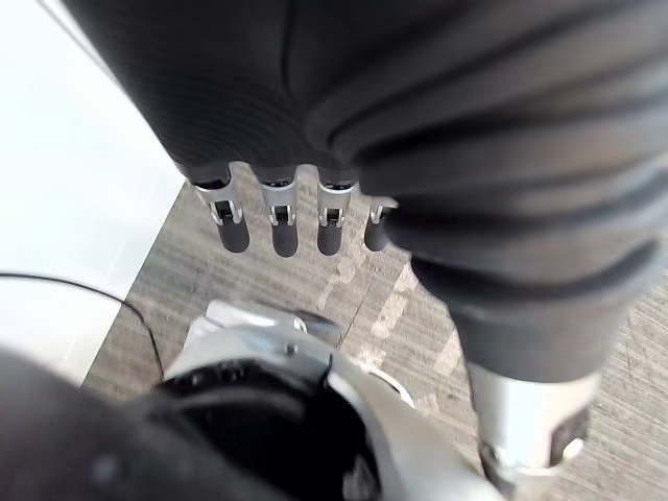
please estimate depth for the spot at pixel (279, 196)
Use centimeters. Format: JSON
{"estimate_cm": 14.8}
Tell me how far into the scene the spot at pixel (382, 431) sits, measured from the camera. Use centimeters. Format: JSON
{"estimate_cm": 9.3}
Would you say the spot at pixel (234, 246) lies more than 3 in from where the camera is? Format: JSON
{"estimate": true}
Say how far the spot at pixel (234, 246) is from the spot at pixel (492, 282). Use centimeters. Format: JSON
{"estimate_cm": 12.8}
